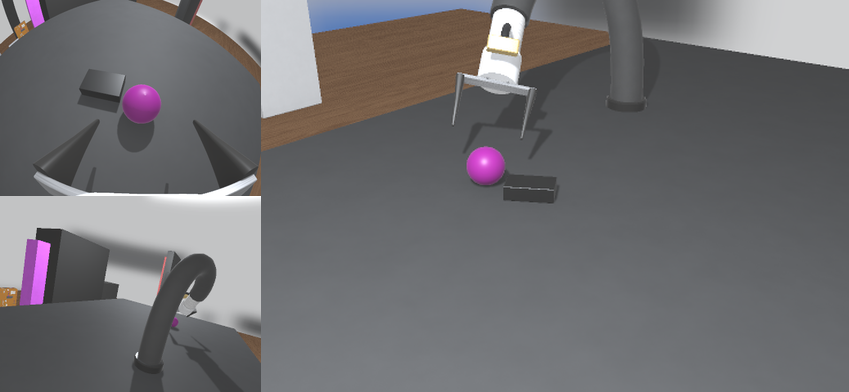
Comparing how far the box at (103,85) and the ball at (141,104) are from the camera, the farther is the box.
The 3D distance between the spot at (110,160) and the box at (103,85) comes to 12.8 cm.
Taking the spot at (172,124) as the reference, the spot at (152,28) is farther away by 16.5 cm.
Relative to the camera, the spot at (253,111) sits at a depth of 22.6 cm.
